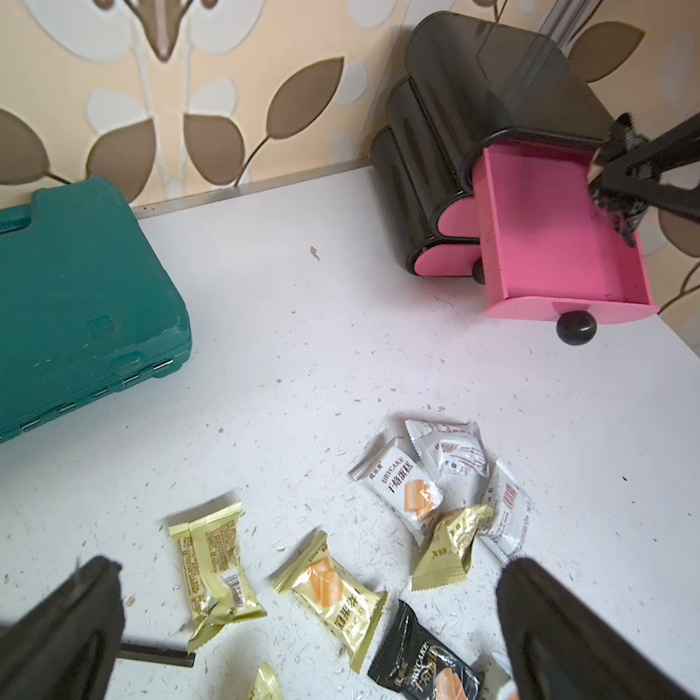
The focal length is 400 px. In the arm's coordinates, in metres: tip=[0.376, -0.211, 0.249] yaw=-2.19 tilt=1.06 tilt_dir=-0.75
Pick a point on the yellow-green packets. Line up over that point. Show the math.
Yellow-green packets: at (218, 574)
Going straight down, the gripper lands at: (241, 610)
Error right in the picture ≈ -0.018 m
Error up in the picture ≈ 0.019 m
Picture right, in the arm's axes = (cos(yaw), sin(yaw)) = (cos(-2.19), sin(-2.19)) = (-0.580, -0.814)
Picture up, in the arm's axes = (-sin(yaw), cos(yaw)) = (0.814, -0.580)
Move = error right × picture right + error up × picture up = -0.018 × (-0.580, -0.814) + 0.019 × (0.814, -0.580) = (0.026, 0.004) m
New position = tip + move = (0.376, -0.211) + (0.026, 0.004) = (0.402, -0.207) m
Distance to move = √(0.026² + 0.004²) = 0.026 m
Already lined up (within 0.02 m)? 0.026 ≥ 0.02, so no
